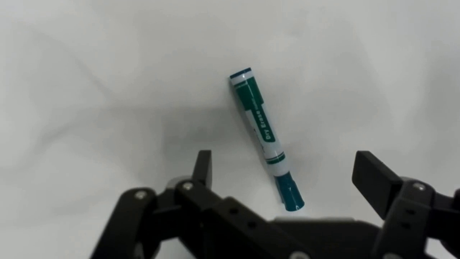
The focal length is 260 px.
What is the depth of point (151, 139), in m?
0.240
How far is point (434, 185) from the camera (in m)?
0.256
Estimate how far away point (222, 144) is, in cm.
24.3
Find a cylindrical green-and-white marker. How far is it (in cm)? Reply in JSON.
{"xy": [260, 132], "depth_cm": 22.1}
